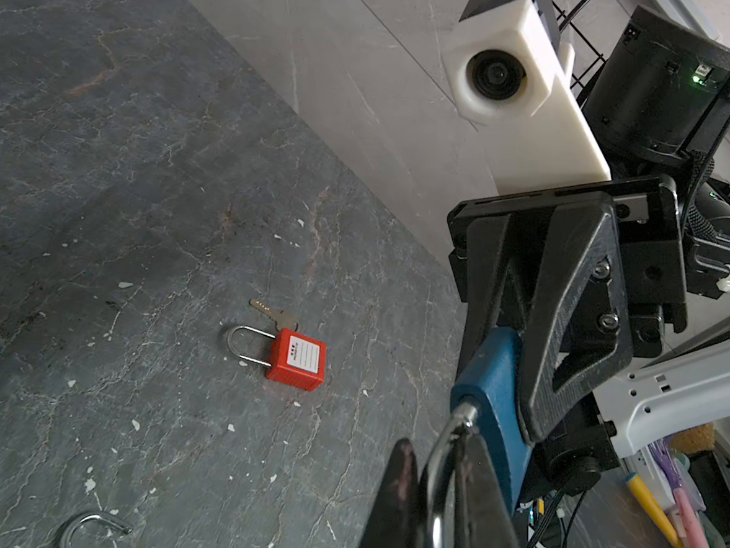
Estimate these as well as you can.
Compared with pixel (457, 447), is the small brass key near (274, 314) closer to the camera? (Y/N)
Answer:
N
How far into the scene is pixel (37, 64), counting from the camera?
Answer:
Pixel (37, 64) sits about 424 mm away.
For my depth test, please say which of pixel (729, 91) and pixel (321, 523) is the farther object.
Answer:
Pixel (321, 523) is further.
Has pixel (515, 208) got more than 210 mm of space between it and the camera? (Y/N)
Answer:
N
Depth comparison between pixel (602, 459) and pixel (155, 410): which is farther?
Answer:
Pixel (602, 459) is more distant.
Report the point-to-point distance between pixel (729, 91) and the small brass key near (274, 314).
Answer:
Somewhere around 388 mm.
